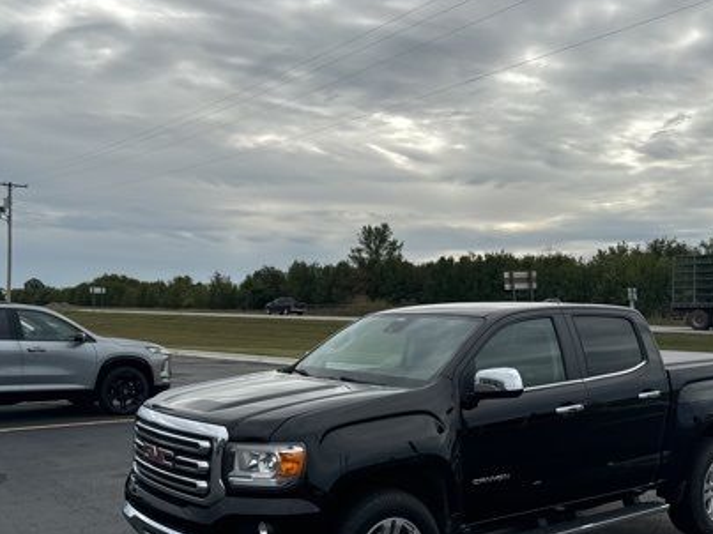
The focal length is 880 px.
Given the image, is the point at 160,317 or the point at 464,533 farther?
the point at 160,317

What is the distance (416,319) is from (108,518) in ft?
10.2

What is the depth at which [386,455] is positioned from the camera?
4.62 m

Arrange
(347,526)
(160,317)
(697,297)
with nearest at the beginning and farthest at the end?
(347,526) < (697,297) < (160,317)

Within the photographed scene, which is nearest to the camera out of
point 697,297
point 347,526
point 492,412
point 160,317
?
point 347,526

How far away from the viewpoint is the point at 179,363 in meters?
25.1

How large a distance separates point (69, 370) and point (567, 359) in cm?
919

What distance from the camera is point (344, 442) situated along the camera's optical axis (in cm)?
450

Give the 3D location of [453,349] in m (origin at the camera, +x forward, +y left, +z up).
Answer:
(5.42, -0.59, -0.51)

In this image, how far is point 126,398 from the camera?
44.8ft

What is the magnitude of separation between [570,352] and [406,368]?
1.26m

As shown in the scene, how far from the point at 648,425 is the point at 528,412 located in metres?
1.27

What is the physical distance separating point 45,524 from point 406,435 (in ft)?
11.8

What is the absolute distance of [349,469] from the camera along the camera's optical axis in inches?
176

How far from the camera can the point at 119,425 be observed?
12462 mm

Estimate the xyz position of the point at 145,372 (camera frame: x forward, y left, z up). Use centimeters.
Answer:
(1384, 336, -168)

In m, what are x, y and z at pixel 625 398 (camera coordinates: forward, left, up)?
(6.04, -1.82, -0.90)

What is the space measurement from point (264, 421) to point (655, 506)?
3.17 m

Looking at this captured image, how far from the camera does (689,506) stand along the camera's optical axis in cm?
646

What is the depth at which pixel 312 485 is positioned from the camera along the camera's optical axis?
4.35 meters

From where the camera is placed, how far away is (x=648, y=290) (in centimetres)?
6958

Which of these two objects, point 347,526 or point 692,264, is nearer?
point 347,526

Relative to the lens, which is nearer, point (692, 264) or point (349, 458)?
point (349, 458)
